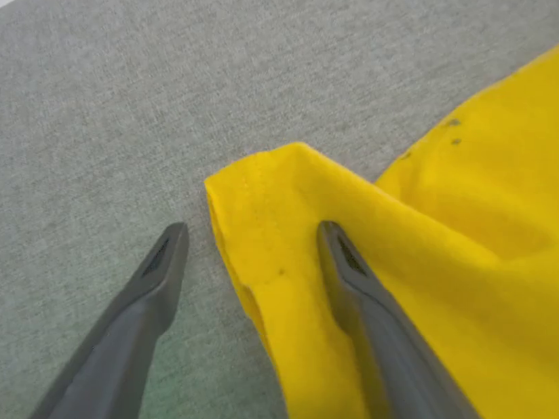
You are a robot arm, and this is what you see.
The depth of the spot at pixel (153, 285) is 3.0 inches.
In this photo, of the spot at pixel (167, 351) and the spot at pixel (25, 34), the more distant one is the spot at pixel (25, 34).
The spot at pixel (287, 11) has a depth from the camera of 4.7 inches.
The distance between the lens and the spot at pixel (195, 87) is 4.4 inches.
